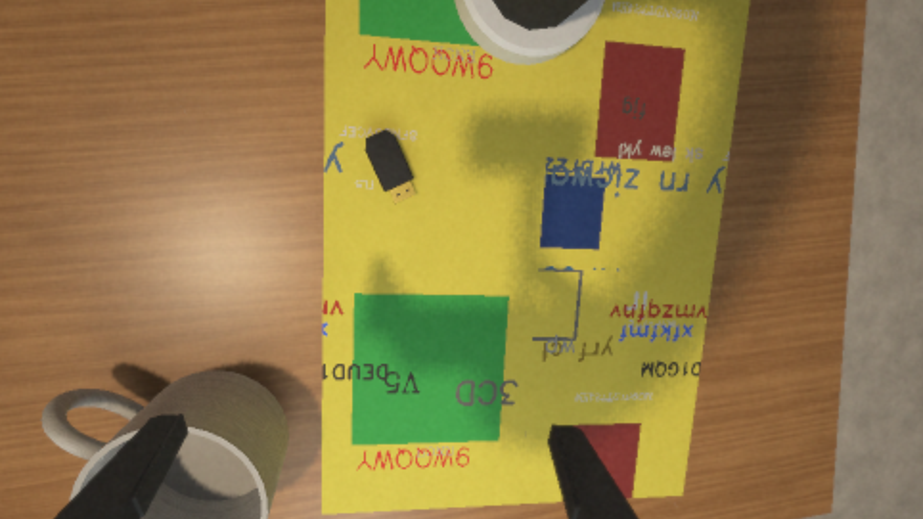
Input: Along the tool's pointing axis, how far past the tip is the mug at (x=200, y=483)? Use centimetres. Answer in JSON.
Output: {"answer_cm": 11.7}
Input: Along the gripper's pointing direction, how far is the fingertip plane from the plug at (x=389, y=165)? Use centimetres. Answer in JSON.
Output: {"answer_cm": 20.4}
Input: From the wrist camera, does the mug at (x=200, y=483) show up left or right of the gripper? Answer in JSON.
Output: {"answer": "left"}
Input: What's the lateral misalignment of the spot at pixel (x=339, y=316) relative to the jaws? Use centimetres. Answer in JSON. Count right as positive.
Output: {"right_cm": -4.2}
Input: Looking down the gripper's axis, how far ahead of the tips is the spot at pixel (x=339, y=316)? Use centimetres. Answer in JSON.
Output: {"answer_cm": 17.2}
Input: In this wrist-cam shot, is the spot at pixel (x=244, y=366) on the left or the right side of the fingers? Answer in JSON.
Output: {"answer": "left"}
